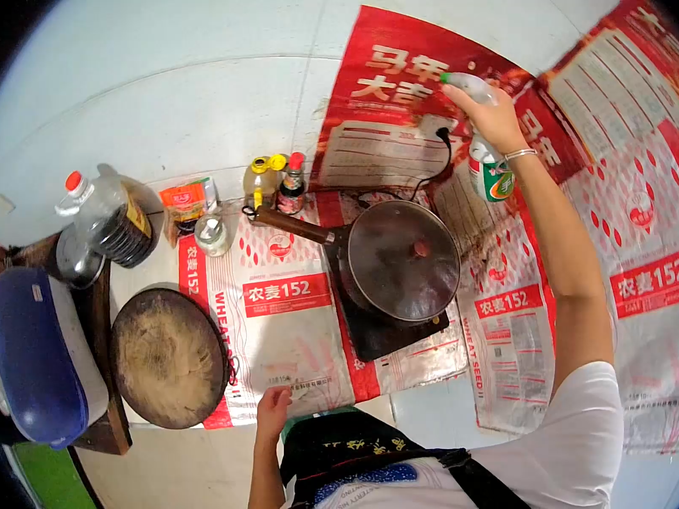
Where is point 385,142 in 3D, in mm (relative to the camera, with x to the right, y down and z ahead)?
(106, -269, 580)

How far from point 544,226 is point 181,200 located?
0.719 metres

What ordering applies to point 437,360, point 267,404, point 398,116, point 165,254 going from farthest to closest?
1. point 437,360
2. point 165,254
3. point 398,116
4. point 267,404

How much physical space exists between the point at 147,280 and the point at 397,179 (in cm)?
79.4

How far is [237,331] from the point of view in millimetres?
594

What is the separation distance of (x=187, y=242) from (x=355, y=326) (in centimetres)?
50.1

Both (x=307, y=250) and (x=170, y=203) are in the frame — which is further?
(x=307, y=250)

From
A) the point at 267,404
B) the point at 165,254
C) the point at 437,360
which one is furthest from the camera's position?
the point at 437,360

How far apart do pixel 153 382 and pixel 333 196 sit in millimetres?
721

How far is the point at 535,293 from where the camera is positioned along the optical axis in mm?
456

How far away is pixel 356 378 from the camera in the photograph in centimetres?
61.9

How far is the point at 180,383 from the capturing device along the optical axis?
0.485 metres

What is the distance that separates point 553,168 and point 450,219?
1.246 feet

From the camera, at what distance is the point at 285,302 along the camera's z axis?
0.645 metres

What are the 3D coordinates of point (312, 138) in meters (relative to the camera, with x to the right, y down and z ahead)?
(-0.063, -0.256, 0.537)

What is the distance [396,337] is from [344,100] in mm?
552

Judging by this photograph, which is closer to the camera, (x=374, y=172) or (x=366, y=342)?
(x=366, y=342)

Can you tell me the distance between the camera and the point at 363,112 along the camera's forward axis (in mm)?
481

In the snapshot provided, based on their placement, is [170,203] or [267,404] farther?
[170,203]

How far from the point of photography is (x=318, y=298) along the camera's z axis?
2.189ft

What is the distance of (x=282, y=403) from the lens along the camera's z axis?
0.437 metres

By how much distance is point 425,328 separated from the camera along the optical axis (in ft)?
2.128

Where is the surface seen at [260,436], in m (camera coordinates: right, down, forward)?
(-0.148, 0.321, 0.370)
